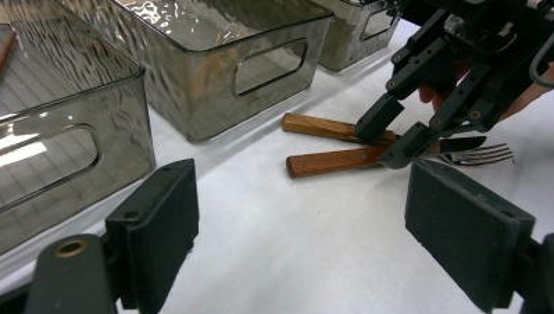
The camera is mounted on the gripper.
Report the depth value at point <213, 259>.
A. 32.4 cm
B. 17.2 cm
B. 17.2 cm
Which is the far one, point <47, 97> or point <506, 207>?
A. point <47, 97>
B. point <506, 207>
A. point <47, 97>
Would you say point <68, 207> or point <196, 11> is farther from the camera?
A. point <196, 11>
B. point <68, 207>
A. point <196, 11>
